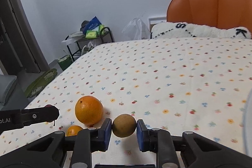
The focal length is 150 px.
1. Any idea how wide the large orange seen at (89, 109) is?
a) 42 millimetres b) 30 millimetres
a
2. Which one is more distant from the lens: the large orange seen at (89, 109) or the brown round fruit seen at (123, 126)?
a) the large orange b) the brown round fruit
a
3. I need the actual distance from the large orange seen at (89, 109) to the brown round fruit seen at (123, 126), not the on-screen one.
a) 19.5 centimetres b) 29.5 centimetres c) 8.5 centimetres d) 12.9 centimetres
c
